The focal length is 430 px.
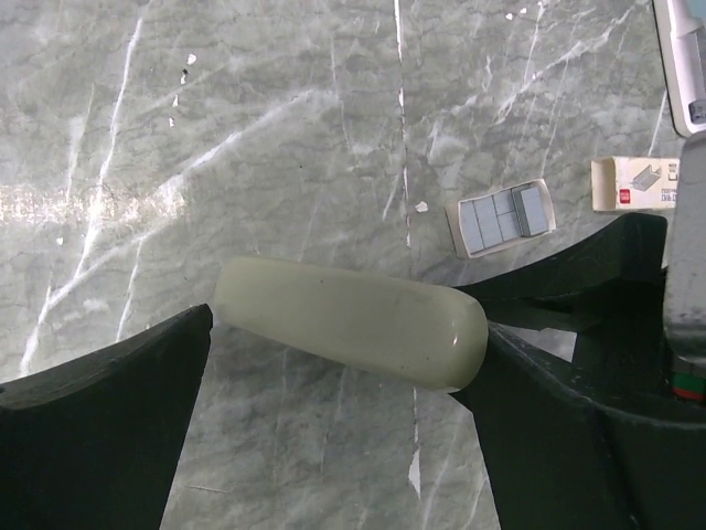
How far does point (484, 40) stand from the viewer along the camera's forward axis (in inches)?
9.24

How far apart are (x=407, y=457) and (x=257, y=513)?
7.9 centimetres

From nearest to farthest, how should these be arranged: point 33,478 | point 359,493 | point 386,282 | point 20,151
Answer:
1. point 33,478
2. point 386,282
3. point 20,151
4. point 359,493

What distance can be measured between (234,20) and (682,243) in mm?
196

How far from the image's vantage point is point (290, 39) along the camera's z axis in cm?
20.2

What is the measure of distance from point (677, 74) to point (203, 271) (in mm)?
310

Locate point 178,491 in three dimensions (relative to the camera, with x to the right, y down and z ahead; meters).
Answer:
(-0.077, 0.100, 0.191)

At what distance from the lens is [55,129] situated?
0.173m

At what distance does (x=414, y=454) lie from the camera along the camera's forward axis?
227 millimetres

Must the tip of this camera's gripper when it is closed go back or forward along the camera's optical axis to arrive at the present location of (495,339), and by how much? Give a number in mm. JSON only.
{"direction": "back", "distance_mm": 35}

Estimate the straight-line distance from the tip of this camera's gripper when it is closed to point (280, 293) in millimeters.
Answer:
21

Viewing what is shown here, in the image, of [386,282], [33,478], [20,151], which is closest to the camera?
[33,478]

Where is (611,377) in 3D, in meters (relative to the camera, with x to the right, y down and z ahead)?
(0.085, 0.036, 0.139)

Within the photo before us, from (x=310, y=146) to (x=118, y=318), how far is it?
0.115 metres

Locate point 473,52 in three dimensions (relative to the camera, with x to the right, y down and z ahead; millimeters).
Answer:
(66, -117, 233)

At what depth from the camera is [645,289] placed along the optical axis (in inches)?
4.73

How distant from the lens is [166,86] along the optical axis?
0.609 feet

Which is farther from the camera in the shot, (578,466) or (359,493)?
(359,493)

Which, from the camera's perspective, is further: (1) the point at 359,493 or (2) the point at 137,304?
(1) the point at 359,493

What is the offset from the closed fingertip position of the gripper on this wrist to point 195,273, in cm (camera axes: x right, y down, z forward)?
(-6.3, -1.5, 4.2)

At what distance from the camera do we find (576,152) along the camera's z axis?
256mm

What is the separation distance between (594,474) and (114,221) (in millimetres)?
186

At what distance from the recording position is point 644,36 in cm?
27.1

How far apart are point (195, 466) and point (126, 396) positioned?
0.382 feet

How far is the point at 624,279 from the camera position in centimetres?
11.6

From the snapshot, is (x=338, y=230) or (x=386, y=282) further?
(x=338, y=230)

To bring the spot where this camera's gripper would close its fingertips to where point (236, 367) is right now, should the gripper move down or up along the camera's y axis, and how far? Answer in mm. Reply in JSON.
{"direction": "down", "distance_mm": 28}
